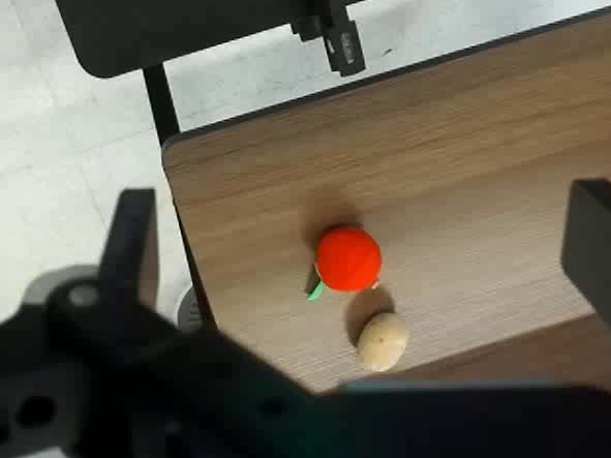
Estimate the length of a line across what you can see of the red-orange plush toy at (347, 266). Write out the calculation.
Real span ≈ 5.5 cm
Edges: (316, 261), (380, 272)
Apparent span = sqrt((380 - 316)^2 + (272 - 261)^2) = 65 px
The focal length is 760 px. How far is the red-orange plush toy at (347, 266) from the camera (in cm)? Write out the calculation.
Distance from the camera = focal length * real span / apparent span = 760 * 5.5 / 65 = 64.3 cm
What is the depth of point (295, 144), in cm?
60.9
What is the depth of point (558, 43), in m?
0.61
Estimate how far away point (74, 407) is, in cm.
10.5
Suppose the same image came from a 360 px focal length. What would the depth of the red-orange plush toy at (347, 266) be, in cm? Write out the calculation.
Distance from the camera = focal length * real span / apparent span = 360 * 5.5 / 65 = 30.5 cm
